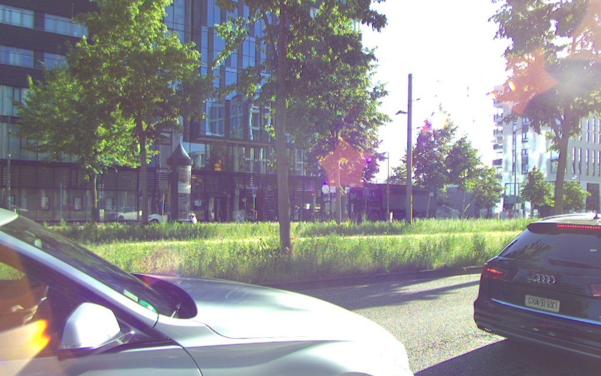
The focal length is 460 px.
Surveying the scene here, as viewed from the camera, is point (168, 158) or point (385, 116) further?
point (168, 158)

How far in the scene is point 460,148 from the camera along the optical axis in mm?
28882

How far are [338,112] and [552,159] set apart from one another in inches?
403

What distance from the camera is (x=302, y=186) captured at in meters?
61.6

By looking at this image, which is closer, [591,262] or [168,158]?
[591,262]

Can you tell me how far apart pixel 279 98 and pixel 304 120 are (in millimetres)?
12088

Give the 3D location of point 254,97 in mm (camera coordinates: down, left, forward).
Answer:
(-1644, 885, 8789)

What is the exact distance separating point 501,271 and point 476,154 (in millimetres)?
25925

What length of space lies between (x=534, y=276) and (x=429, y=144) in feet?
134

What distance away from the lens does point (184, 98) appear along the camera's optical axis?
62.5 feet

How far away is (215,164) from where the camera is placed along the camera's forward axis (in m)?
50.7

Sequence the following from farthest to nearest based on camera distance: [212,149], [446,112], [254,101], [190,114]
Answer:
1. [212,149]
2. [446,112]
3. [190,114]
4. [254,101]

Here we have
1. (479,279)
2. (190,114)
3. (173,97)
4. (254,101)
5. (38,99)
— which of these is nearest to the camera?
(479,279)

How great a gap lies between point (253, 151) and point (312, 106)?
33.8 m

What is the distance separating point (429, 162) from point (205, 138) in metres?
22.6

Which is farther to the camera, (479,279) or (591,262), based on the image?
(479,279)

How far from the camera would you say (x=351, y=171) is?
39838 millimetres

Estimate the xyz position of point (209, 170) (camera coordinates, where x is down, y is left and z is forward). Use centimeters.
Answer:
(-176, 933, 4687)

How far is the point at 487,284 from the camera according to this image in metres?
4.72

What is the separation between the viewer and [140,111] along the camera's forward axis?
1733 cm

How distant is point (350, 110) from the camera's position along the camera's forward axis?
77.4ft

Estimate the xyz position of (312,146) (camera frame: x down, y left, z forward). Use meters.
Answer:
(-2.01, -0.54, 23.36)

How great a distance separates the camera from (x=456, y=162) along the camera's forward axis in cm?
2907
